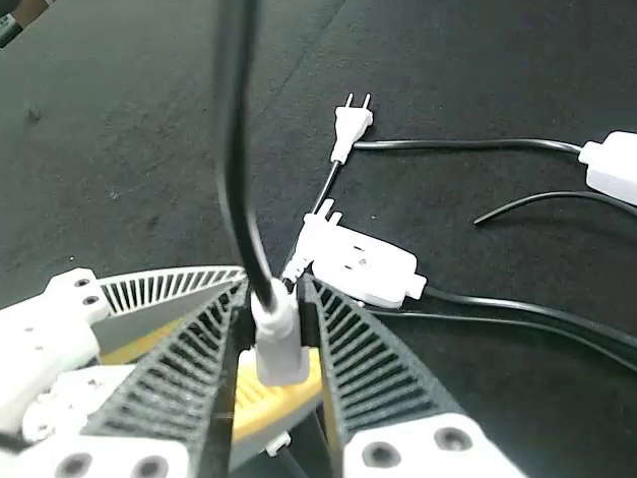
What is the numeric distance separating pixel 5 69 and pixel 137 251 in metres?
0.374

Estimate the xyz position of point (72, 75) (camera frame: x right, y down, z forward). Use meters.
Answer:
(-0.255, -0.169, 0.483)

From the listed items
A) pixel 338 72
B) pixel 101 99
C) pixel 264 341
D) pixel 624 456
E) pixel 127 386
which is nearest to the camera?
pixel 127 386

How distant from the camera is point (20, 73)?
520 millimetres

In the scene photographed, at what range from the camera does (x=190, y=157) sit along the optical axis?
36.8cm

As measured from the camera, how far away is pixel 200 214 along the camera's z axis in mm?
334

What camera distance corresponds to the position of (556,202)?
0.850 ft

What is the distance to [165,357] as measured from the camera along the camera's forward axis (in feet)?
0.328

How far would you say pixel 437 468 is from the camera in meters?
0.073

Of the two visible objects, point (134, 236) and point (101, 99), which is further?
point (101, 99)

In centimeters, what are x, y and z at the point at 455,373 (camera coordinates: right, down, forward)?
(6.9, 6.8, 23.1)

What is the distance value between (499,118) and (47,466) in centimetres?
29.9

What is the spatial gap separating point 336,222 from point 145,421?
218mm

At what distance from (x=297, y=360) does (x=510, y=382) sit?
139 mm

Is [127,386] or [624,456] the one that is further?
[624,456]

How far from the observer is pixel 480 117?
30.2 cm

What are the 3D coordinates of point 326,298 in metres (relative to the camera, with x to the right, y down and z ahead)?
(0.002, 0.017, 0.127)

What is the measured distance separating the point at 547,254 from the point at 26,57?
58.6 cm

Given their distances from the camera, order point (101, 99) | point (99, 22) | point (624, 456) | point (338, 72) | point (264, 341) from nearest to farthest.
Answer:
point (264, 341) < point (624, 456) < point (338, 72) < point (101, 99) < point (99, 22)

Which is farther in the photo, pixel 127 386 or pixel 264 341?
pixel 264 341

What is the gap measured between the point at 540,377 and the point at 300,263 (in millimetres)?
140

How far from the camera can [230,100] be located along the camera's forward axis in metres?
0.082

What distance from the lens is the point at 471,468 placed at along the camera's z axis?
0.240 ft
